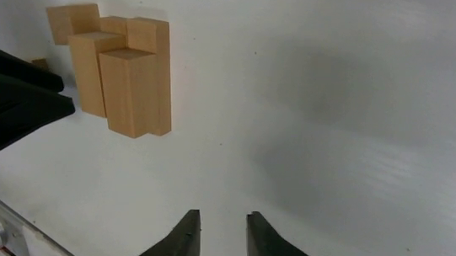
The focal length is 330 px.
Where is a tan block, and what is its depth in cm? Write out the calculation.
Location: (128, 71)
Edge pixels: (104, 94), (157, 92)
Size in the image = sqrt((157 - 104)**2 + (94 - 92)**2) = 53 px
Real size ~ 3.3 cm
Depth = focal length * real size / size in the image = 330 * 3.3 / 53 = 20.5 cm
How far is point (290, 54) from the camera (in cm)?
17.4
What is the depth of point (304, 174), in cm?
20.0
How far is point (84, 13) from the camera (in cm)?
22.4
